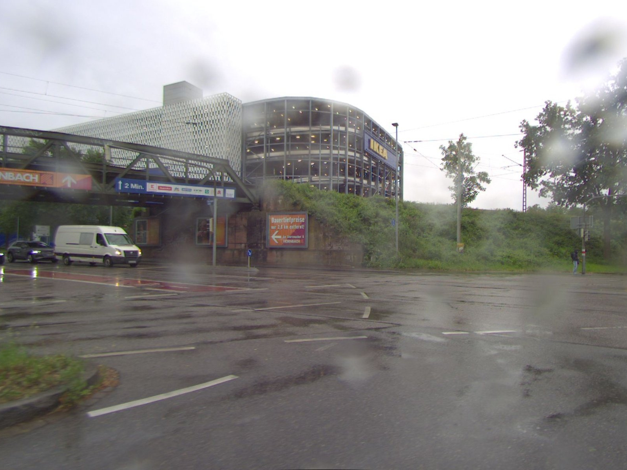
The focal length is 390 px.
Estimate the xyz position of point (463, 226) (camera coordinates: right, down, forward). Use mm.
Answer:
(15145, -820, 38381)

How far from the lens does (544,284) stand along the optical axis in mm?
14989

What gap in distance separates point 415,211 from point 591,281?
21368 millimetres

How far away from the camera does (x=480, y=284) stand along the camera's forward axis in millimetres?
14757

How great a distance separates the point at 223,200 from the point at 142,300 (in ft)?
89.1

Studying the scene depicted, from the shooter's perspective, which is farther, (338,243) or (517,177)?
(517,177)

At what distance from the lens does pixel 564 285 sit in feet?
47.2

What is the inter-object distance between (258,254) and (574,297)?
25.1 metres

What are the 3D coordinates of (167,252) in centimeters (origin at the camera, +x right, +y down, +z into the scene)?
(-1414, 167, 3810)

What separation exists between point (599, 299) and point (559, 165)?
3432 centimetres

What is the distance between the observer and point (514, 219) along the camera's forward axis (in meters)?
43.9

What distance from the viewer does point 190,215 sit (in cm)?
3691

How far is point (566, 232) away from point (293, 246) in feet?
118

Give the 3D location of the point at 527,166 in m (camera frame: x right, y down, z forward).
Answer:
(26.38, -8.12, 46.74)

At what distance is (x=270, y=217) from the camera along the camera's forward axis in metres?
32.3

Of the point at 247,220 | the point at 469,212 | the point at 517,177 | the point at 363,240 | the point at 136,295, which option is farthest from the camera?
the point at 517,177

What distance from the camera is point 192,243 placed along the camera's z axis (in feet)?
120

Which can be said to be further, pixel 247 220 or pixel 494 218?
pixel 494 218

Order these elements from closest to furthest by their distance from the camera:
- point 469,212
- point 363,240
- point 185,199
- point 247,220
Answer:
point 363,240 → point 247,220 → point 185,199 → point 469,212

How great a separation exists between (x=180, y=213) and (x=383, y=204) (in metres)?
19.6

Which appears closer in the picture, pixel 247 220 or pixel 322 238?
pixel 322 238

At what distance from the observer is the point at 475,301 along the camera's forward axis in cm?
1027

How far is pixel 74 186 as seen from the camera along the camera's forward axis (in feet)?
92.3
